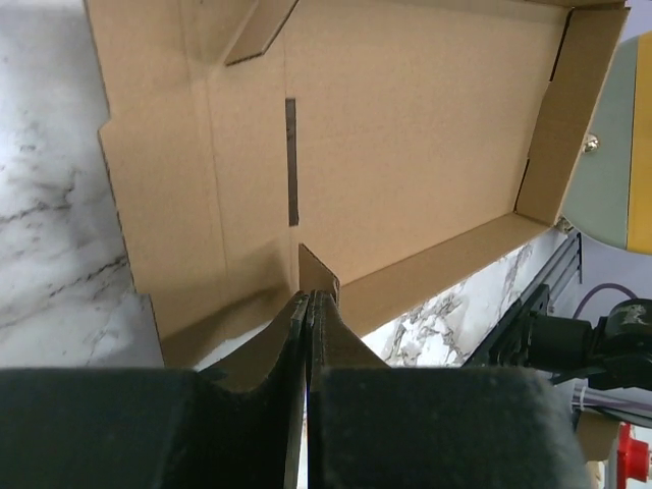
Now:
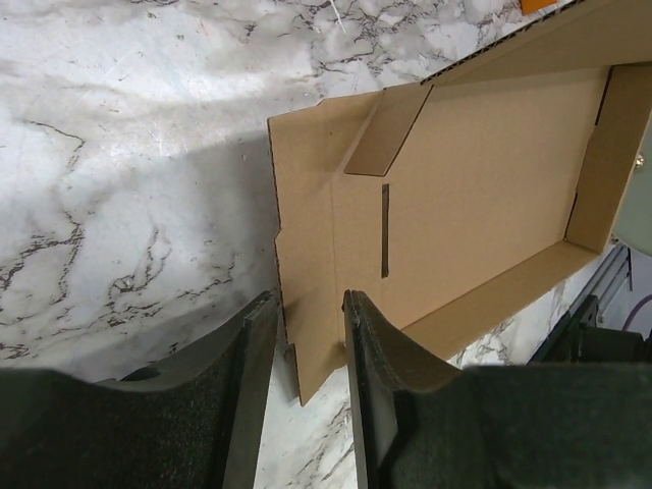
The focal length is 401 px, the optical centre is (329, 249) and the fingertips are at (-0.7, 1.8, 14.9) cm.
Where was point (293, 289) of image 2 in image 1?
[141, 215]
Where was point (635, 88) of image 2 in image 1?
[594, 38]
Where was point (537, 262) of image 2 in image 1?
[483, 232]
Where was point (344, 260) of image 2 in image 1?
[233, 193]
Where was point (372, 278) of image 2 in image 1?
[276, 224]
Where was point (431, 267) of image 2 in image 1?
[359, 222]
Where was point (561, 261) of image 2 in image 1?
[509, 233]
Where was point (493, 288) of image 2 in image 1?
[435, 256]
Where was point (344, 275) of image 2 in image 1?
[234, 214]
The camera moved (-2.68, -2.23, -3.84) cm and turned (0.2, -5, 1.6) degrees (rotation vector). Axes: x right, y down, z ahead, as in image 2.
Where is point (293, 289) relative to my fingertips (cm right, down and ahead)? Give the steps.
Match in image 1: (141, 215)
Lens distortion: small
With the camera's turn undone = (141, 215) rotated by (-0.2, 5, -1.6) degrees = (181, 222)
Disparity in x = 181 - 293 = -112 px
Pixels from centre = 181 - 329 = -148 px
Depth = (focal length * move right - pixels from centre * move ahead) / disparity = (401 * (-2.68) - (-148) * (-3.84)) / (-112) = (-1074.68 - 568.32) / (-112) = -1643 / (-112) = 14.7 cm
Right of the camera = (x - centre x) * depth / focal length = (293 - 329) * 14.7 / 401 = -1.3 cm
Down from the camera = (y - centre y) * depth / focal length = (289 - 249) * 14.7 / 401 = 1.5 cm
Offset = (right, down, depth) - fingertips = (-1.3, 1.5, 14.7) - (-0.7, 1.8, 14.9) = (-0.6, -0.3, -0.2) cm
Between the fingers? yes
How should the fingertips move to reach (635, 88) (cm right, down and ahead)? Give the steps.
Match in image 1: (594, 38)
Lens distortion: small
With the camera's turn undone = (594, 38) rotated by (-0.2, 5, -1.6) degrees = (640, 18)
Disparity in y = 18 - 88 = -70 px
Pixels from centre = 18 - 249 = -231 px
Depth = (focal length * move down - pixels from centre * move ahead) / disparity = (401 * (-2.23) - (-231) * (-3.84)) / (-70) = (-894.23 - 887.04) / (-70) = -1781.27 / (-70) = 25.4 cm
Right of the camera ≈ 19.6 cm
Down from the camera ≈ -10.4 cm
Offset = (right, down, depth) - fingertips = (19.6, -10.4, 25.4) - (-0.7, 1.8, 14.9) = (20.3, -12.2, 10.5) cm
Between the fingers? no
